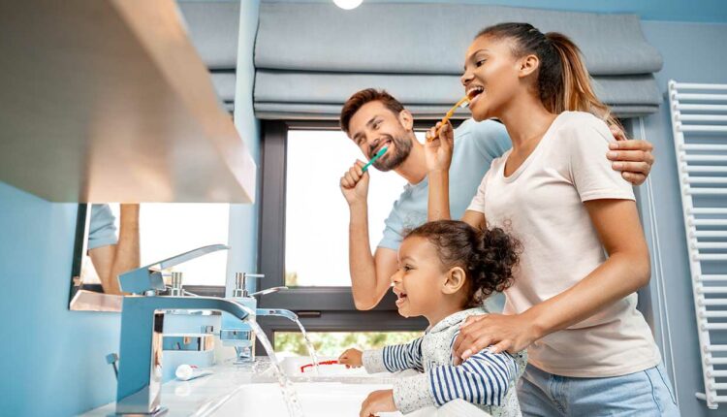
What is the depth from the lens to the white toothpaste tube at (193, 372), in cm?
113.5
